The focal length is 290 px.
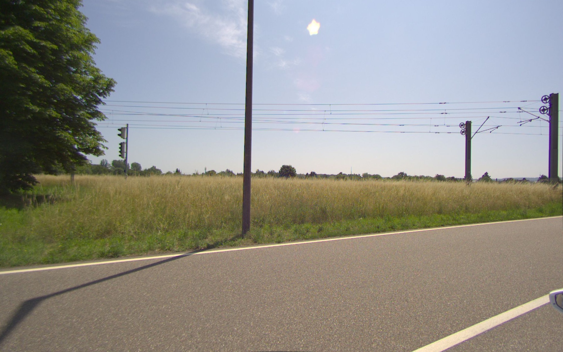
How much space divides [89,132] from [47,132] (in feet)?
6.72

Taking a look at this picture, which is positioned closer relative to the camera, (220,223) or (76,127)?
(220,223)

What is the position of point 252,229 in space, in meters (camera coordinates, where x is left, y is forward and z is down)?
(0.76, 6.93, 1.18)

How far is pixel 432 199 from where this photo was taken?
13.1 metres

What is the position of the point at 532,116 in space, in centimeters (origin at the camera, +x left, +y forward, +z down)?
(-1893, 2196, -450)

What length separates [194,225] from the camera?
8096 mm

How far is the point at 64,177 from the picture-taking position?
29.1 metres

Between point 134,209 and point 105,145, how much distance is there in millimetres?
6693

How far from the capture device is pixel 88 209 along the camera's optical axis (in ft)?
26.4

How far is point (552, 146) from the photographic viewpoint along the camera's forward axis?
804 inches

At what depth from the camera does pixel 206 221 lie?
8.01 meters

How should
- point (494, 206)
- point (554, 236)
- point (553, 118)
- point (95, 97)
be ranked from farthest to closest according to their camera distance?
1. point (553, 118)
2. point (494, 206)
3. point (95, 97)
4. point (554, 236)

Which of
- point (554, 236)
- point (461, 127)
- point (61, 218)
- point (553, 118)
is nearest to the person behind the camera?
point (61, 218)

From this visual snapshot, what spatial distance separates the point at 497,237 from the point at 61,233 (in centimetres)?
1056

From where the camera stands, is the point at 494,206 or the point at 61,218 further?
the point at 494,206

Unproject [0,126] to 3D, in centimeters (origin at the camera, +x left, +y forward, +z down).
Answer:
(1054, 1075, -184)

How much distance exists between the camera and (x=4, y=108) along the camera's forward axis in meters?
9.61

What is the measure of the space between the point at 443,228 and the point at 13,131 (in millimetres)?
15429

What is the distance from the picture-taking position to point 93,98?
1257 cm

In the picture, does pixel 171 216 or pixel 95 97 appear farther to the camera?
pixel 95 97

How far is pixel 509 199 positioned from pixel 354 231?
1160cm

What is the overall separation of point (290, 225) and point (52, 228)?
5657 millimetres

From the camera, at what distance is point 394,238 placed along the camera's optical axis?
7.18 m
